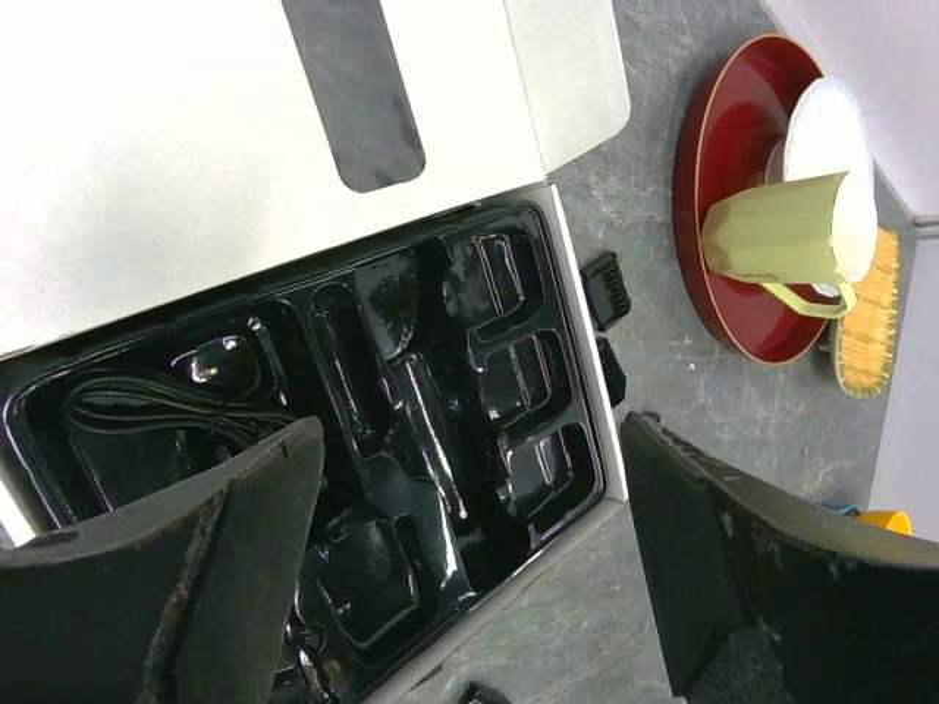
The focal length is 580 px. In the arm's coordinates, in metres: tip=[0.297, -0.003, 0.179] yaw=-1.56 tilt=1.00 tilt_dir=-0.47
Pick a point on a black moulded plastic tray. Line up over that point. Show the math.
Black moulded plastic tray: pixel (421, 336)
Spot straight below the gripper: (299, 388)
Offset right in the image ≈ 0.066 m
Offset up in the image ≈ 0.022 m
Image right, in the arm's axes = (cos(yaw), sin(yaw)) = (cos(-1.56), sin(-1.56)) = (0.011, -1.000)
Image up, in the arm's axes = (-sin(yaw), cos(yaw)) = (1.000, 0.011)
Move = offset right · image right + offset up · image up = 0.066 · (0.011, -1.000) + 0.022 · (1.000, 0.011) = (0.023, -0.066) m
Target = tip + move = (0.297, -0.003) + (0.023, -0.066) = (0.320, -0.069) m
Length of the move = √(0.023² + (-0.066)²) = 0.070 m
Lined up before the move (within 0.02 m)? 0.070 ≥ 0.02, so no
